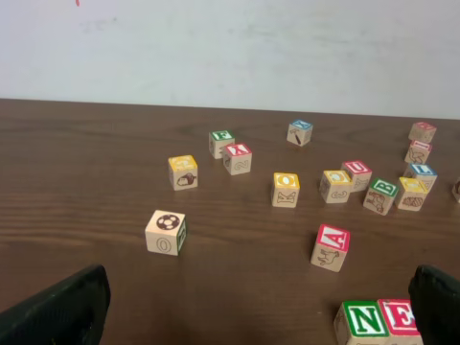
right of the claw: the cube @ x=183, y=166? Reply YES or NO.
NO
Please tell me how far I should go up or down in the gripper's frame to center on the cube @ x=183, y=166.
Shift 8.5 cm down.
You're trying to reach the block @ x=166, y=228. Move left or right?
Left, no doubt.
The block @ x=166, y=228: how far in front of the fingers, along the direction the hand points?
It's 16.5 cm.
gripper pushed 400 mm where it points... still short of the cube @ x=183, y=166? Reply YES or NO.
NO
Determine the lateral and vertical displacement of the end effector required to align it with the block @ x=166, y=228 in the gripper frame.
Move 8.4 cm left and 10.0 cm down.
